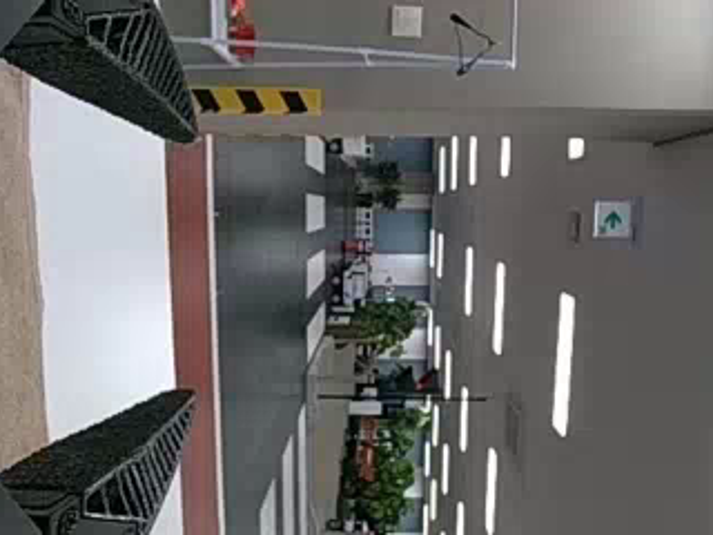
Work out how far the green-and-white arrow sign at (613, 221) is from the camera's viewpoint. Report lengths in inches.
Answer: 115.4 inches
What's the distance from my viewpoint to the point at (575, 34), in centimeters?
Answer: 194.8 centimeters
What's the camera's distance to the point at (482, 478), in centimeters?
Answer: 734.7 centimeters
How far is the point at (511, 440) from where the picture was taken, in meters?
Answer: 5.826 meters
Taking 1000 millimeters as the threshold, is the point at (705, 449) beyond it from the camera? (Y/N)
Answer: Y
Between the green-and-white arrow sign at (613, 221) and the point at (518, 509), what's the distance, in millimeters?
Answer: 4062 millimeters
